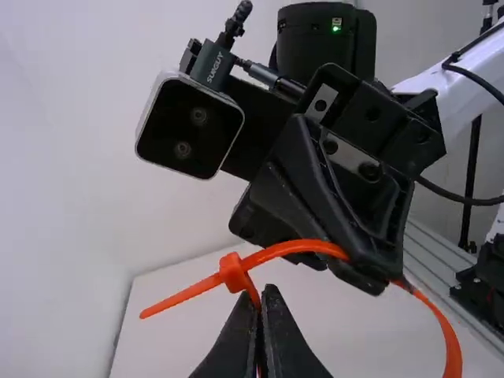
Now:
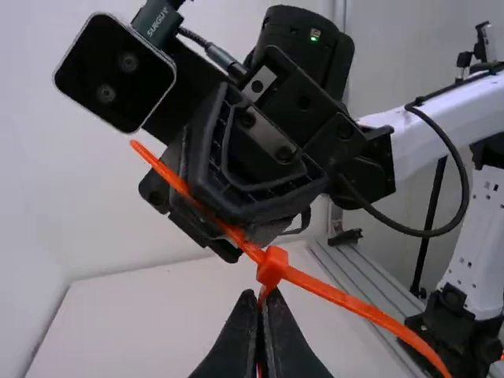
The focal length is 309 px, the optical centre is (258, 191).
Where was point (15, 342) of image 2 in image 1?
[99, 335]
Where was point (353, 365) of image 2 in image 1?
[409, 323]
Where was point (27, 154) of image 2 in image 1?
[74, 170]
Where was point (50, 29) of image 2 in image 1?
[74, 50]
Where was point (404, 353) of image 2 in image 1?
[460, 308]
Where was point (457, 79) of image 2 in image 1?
[485, 20]
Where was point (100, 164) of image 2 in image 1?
[139, 168]
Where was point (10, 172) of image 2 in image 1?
[64, 188]
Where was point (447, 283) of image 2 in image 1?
[497, 234]
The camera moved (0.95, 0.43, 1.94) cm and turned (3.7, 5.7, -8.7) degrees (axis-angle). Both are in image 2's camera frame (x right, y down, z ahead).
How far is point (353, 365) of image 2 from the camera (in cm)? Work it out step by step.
Match in image 1: (409, 323)
Lens distortion: small
Without the rotation = (409, 323) rotated by (-3.7, -5.7, 8.7) degrees = (354, 361)
Shift in y = 361 - 365 = -4 px, too small to triangulate
Depth ≈ 55.3 cm
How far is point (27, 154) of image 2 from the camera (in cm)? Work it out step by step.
Match in image 1: (74, 170)
Lens distortion: small
Without the rotation = (74, 170) rotated by (-3.7, -5.7, 8.7) degrees = (35, 157)
Shift in x = 35 - 27 = 8 px, too small to triangulate
Depth ≈ 71.7 cm
